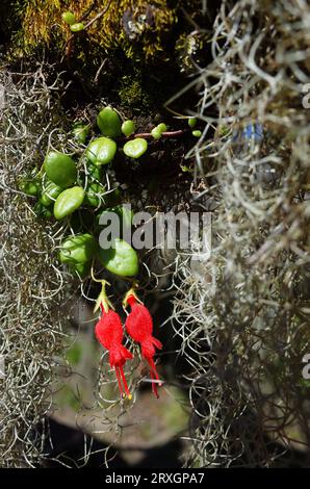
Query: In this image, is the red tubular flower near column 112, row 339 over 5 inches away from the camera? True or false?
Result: true
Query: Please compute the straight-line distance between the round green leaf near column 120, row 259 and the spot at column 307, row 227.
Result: about 2.1 inches
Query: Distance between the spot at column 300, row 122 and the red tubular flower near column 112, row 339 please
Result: about 3.3 inches
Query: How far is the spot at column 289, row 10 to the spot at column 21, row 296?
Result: about 4.7 inches
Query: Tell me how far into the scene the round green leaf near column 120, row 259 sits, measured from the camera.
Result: about 10.1 inches
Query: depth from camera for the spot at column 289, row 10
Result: about 8.1 inches
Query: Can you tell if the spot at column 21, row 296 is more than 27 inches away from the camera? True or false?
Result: false
